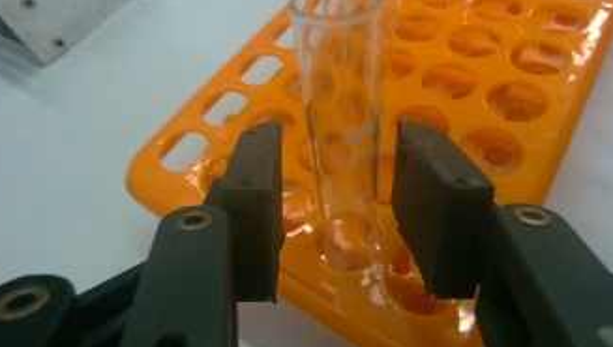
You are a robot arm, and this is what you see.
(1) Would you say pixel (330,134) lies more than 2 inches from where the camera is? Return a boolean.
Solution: True
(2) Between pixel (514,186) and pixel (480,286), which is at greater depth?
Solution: Pixel (514,186)
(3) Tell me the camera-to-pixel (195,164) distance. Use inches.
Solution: 5.4 inches
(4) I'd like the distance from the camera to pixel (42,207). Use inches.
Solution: 8.0 inches
